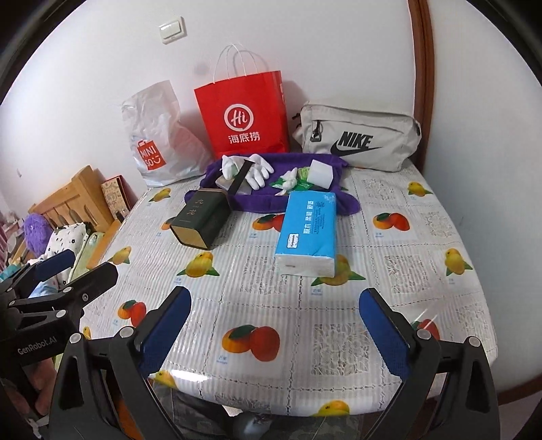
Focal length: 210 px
By true physical size, the smaller of the blue tissue pack at (305, 246) and the white sponge at (320, 173) is the white sponge.
Sliding the purple towel at (262, 200) over to the red paper bag at (243, 110) would move it in the image in this vertical direction: up.
The depth of the red paper bag at (243, 110) relative to the blue tissue pack at (305, 246), from the camera's perspective: farther.
In image terms, the vertical direction the blue tissue pack at (305, 246) must move to reach the red paper bag at (243, 110) is up.
In this shot, the vertical image direction of the blue tissue pack at (305, 246) with respect to the white sponge at (320, 173) is down.
